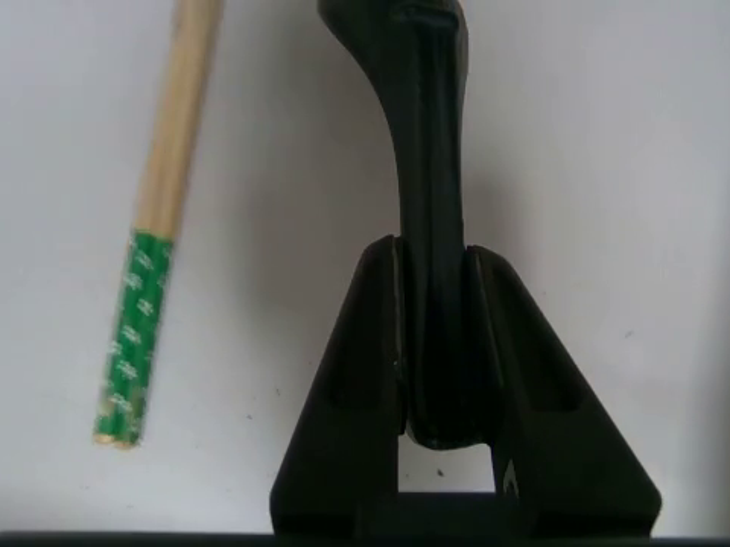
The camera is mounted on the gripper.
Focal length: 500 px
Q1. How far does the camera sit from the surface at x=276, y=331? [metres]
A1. The distance between the lens and the surface at x=276, y=331 is 0.187 metres.

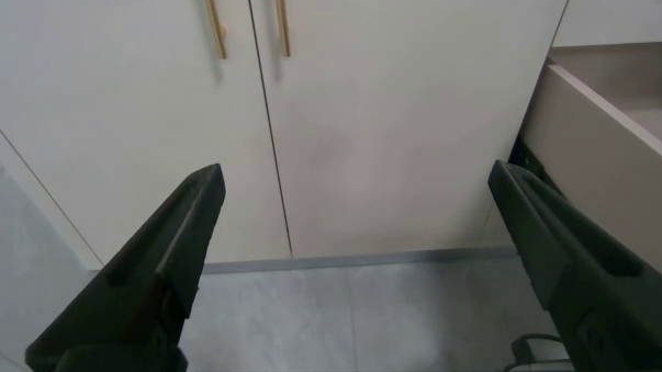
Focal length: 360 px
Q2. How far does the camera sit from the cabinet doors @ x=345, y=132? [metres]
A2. The distance between the lens and the cabinet doors @ x=345, y=132 is 0.575 metres.

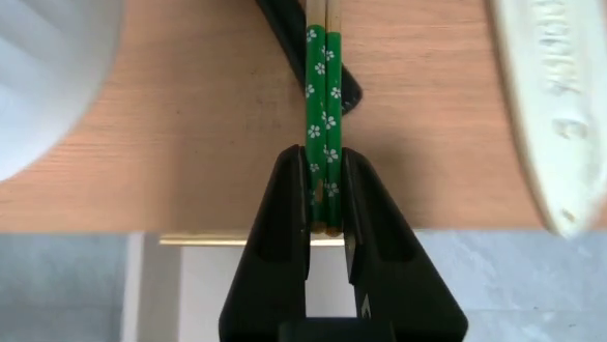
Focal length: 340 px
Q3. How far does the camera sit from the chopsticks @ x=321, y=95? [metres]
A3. The distance between the lens and the chopsticks @ x=321, y=95 is 0.125 metres.

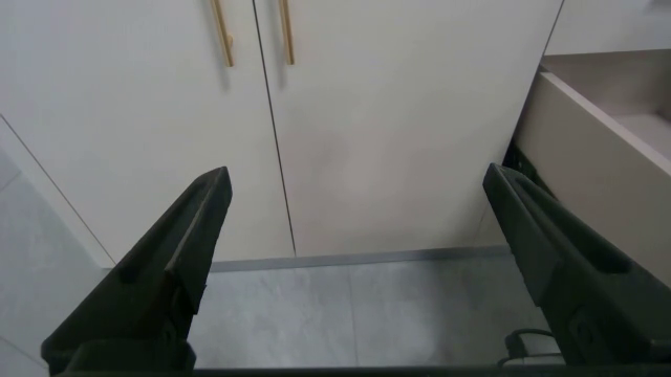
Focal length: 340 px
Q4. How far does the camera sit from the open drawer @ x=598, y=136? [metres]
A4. The distance between the lens and the open drawer @ x=598, y=136 is 0.436 metres.

